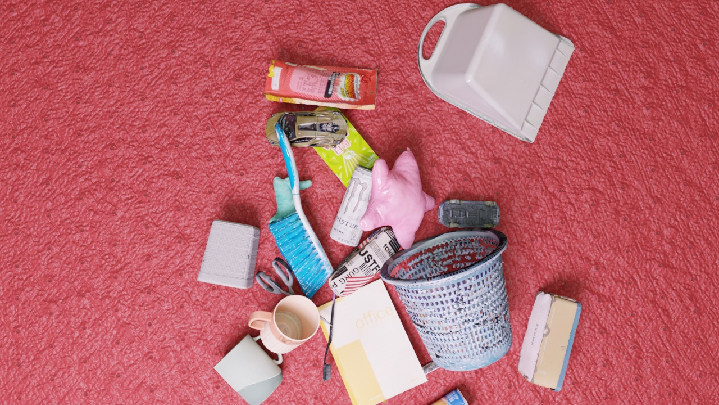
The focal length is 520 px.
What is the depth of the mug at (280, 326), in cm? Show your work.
Edge pixels: (260, 338), (318, 310)
Real span parallel to the image plane ≈ 11.5 cm
Span in pixels = √((318 − 260)² + (338 − 310)²) = 64 px
Distance = focal length × real span ÷ span in pixels = 520 × 11.5 ÷ 64 = 93.4 cm
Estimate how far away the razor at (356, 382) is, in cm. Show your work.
Edge pixels: (339, 354), (360, 404)
Real span parallel to the image plane ≈ 10.3 cm
Span in pixels = √((360 − 339)² + (404 − 354)²) = 54 px
Distance = focal length × real span ÷ span in pixels = 520 × 10.3 ÷ 54 = 99.2 cm
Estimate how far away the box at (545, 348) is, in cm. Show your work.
Edge pixels: (561, 295), (538, 385)
Real span parallel to the image plane ≈ 17.3 cm
Span in pixels = √((561 − 538)² + (385 − 295)²) = 93 px
Distance = focal length × real span ÷ span in pixels = 520 × 17.3 ÷ 93 = 96.7 cm
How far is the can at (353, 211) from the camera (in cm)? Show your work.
Edge pixels: (370, 169), (342, 244)
Real span parallel to the image plane ≈ 14.9 cm
Span in pixels = √((370 − 342)² + (244 − 169)²) = 80 px
Distance = focal length × real span ÷ span in pixels = 520 × 14.9 ÷ 80 = 96.8 cm
